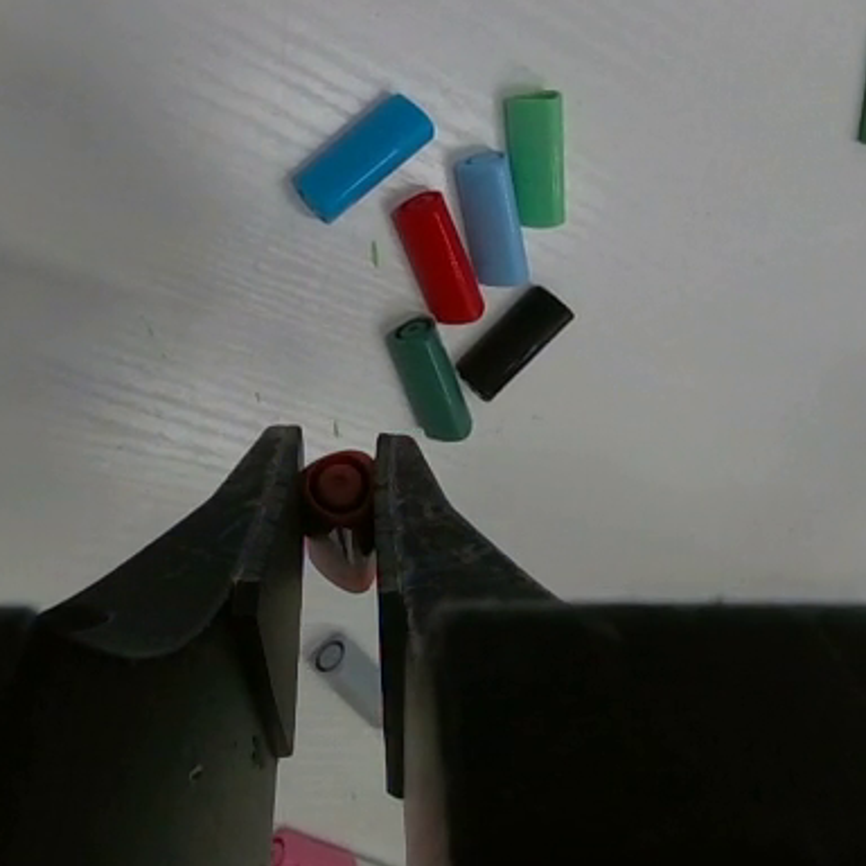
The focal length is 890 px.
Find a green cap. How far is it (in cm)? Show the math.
Pixel: (533, 113)
Endpoints: (531, 94), (540, 226)
Apparent size = sqrt((540 - 531)^2 + (226 - 94)^2) = 132 px
True size ≈ 3.0 cm
Depth = focal length * true size / apparent size = 890 * 3.0 / 132 = 20.2 cm
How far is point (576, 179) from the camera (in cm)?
21.5
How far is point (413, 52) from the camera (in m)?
0.187
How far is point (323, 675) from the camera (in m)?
0.232
